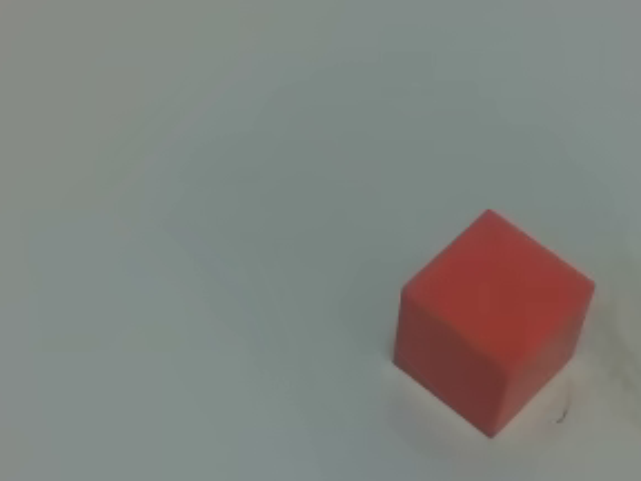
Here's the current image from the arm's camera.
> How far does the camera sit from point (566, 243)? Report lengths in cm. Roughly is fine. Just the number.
45
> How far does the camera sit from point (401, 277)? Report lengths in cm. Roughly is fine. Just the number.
44
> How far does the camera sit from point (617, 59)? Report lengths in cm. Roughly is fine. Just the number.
50
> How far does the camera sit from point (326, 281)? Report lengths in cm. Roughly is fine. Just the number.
44
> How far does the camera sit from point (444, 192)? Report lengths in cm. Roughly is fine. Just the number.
46
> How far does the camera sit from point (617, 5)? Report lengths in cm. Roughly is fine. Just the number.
52
